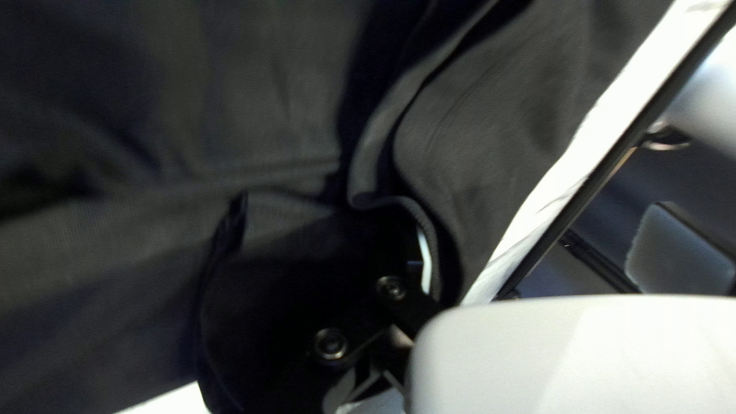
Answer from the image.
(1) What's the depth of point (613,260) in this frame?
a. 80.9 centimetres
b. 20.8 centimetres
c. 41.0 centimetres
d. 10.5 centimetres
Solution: a. 80.9 centimetres
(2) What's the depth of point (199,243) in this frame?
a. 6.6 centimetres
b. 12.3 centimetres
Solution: b. 12.3 centimetres
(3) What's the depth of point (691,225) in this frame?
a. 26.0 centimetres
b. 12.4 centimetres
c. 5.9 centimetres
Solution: b. 12.4 centimetres
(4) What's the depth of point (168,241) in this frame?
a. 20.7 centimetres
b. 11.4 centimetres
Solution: b. 11.4 centimetres
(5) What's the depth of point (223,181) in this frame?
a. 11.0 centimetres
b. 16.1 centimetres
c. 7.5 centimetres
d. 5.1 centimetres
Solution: a. 11.0 centimetres
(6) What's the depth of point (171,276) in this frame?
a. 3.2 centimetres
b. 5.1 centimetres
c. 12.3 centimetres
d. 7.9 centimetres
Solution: c. 12.3 centimetres
